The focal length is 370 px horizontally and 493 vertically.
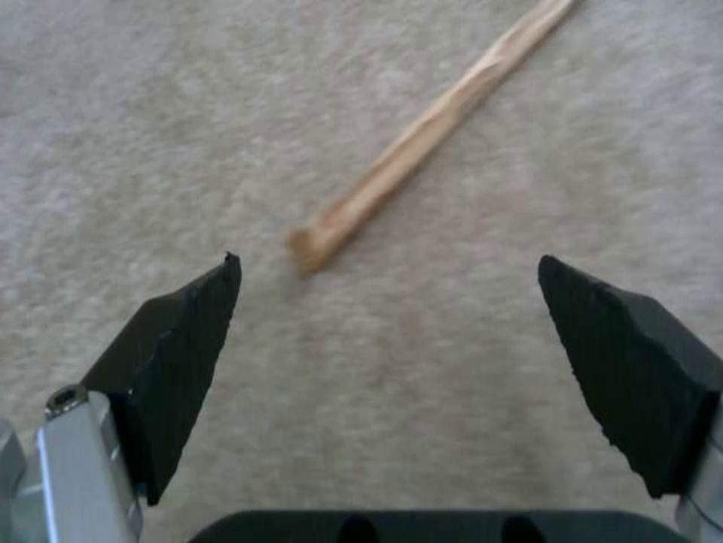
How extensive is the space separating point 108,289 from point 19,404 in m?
0.05

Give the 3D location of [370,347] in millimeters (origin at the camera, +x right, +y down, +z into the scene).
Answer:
(4, 24, 153)

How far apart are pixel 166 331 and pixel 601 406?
0.11 metres

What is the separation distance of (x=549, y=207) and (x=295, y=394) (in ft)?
0.44

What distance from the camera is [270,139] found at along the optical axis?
224mm

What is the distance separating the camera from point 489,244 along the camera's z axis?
6.62 inches

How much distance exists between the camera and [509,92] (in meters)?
0.21

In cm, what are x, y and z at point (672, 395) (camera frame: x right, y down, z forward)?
(6.2, 1.9, 7.3)

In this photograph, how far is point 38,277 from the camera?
19.6cm

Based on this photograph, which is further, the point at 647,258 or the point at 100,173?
the point at 100,173

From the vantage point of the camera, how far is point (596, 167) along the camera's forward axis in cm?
18.0

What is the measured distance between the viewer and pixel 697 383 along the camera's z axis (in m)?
0.07

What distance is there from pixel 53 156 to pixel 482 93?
0.924 feet

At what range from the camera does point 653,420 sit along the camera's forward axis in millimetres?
77

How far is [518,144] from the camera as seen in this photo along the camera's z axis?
0.19 meters

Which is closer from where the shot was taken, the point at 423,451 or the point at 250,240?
the point at 423,451

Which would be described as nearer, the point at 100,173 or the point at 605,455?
the point at 605,455

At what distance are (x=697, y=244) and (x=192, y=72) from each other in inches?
12.29

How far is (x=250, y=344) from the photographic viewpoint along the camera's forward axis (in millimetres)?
161

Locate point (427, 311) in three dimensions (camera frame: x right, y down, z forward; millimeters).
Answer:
(28, 13, 157)

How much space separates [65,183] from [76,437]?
0.745 feet
